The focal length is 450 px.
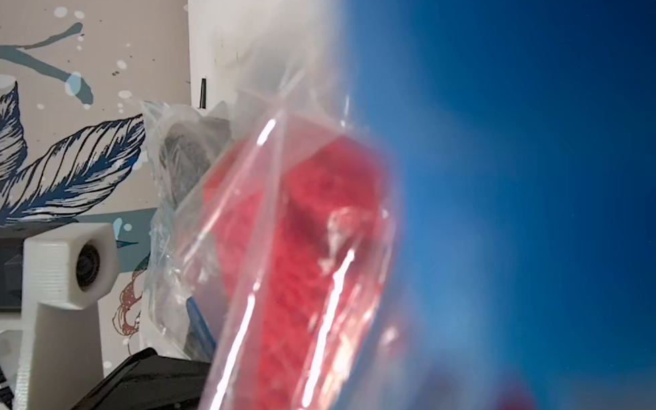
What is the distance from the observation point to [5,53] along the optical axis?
0.62 metres

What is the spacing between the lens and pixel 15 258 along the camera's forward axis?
20.6 cm

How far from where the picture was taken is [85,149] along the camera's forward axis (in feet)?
2.21

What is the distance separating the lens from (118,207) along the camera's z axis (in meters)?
0.70

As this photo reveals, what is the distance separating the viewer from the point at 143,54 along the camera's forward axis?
676mm

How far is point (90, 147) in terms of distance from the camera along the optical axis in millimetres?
676
